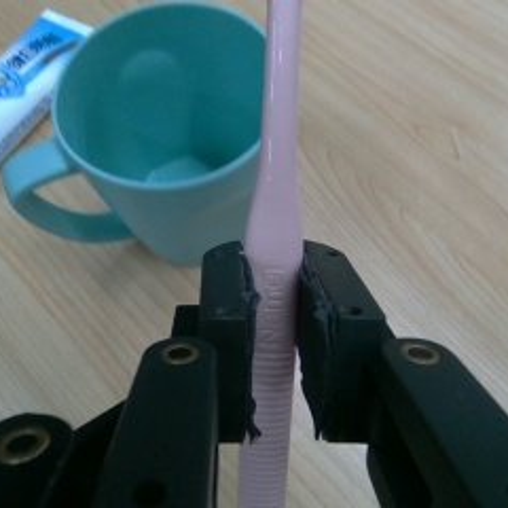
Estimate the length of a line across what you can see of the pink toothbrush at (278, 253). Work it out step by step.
True size ≈ 1.1 cm
Endpoints: (246, 253), (301, 254)
Size in pixels = √((301 − 246)² + (254 − 253)²) = 55 px
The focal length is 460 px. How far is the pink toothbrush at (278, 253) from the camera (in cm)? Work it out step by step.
Distance = focal length × true size / size in pixels = 460 × 1.1 / 55 = 9.2 cm
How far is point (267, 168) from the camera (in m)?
0.086
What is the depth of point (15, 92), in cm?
27.1
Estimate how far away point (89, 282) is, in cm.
25.0
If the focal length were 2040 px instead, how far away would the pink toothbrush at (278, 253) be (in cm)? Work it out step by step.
Distance = focal length × true size / size in pixels = 2040 × 1.1 / 55 = 40.8 cm
